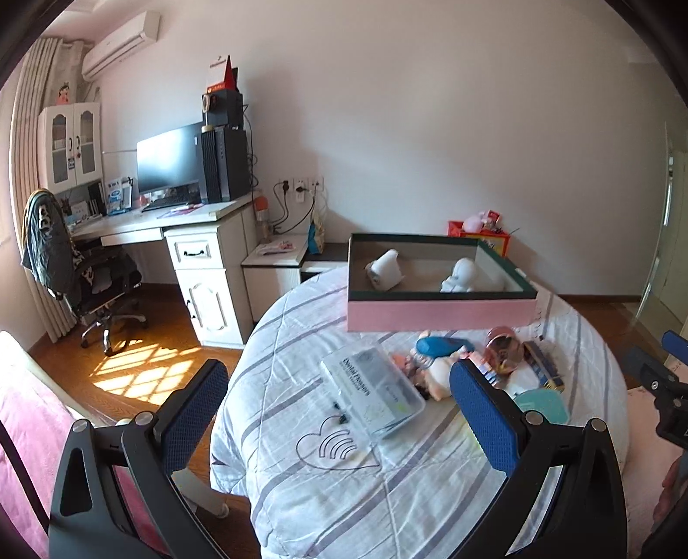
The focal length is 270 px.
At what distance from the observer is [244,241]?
124.8 cm

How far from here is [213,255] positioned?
3.409 feet

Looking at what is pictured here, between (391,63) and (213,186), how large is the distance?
44.80 inches

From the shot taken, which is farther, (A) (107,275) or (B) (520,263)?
(B) (520,263)

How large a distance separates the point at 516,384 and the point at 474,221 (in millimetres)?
1266

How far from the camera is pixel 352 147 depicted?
4.296ft

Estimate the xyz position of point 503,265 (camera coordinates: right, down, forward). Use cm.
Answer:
(28.0, -2.6, 41.0)

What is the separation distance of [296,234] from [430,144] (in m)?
0.911

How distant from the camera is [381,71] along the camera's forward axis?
1.108 m

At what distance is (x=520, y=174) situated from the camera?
128.3 cm

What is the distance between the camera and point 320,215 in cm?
146.0

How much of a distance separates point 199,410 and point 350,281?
0.284 m

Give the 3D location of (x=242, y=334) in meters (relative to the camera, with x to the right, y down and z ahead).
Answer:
(-0.509, 0.277, 1.258)

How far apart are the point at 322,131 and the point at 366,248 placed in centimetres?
105.8

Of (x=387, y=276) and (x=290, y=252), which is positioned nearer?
(x=387, y=276)

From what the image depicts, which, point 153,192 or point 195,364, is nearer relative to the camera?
point 195,364

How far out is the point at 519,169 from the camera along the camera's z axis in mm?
1271

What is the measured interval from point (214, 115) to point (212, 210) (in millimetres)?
495

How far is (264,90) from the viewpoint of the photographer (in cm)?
116.9

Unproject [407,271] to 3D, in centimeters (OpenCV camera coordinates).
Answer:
(11.7, -1.5, 48.9)

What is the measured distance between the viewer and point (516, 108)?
1105 mm

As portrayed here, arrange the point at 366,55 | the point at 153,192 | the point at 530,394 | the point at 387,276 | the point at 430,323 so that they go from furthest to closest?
the point at 153,192, the point at 366,55, the point at 387,276, the point at 430,323, the point at 530,394

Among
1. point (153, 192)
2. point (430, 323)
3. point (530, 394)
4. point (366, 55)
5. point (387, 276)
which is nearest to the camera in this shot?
point (530, 394)
